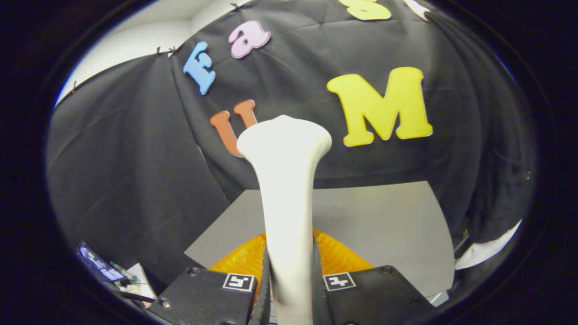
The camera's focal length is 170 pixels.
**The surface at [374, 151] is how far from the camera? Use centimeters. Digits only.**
57.8

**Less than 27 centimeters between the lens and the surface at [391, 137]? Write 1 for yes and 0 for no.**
0

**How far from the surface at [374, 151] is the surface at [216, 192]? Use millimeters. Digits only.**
913

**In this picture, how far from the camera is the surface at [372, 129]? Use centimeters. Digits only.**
53.5

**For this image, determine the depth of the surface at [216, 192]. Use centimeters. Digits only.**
96.1

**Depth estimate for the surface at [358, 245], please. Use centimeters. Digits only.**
20.9

